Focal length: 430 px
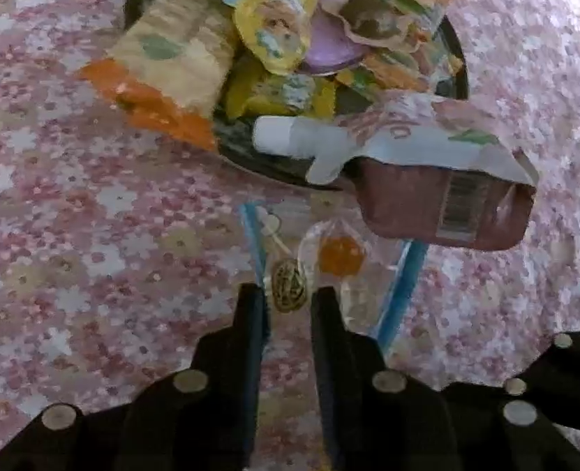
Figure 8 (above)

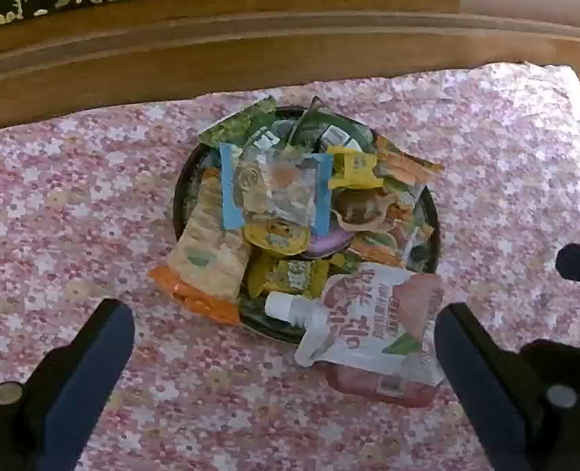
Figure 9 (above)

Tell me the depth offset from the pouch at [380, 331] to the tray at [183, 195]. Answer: ~5.8 centimeters
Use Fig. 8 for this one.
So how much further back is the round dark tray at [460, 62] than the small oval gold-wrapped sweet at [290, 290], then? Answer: ~7.6 centimeters
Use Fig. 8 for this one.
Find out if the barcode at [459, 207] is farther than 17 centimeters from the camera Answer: nope
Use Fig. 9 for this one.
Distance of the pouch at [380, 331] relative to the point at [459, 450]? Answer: ~10.8 centimeters
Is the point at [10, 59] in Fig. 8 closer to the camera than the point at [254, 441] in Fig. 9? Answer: yep
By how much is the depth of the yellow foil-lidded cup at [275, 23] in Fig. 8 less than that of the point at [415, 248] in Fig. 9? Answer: 12.8 centimeters
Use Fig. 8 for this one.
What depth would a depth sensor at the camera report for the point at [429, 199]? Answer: ~12.5 centimeters
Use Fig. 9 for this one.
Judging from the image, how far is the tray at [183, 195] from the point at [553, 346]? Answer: ~21.9 centimeters
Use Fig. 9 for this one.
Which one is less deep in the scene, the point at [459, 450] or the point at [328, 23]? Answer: the point at [459, 450]
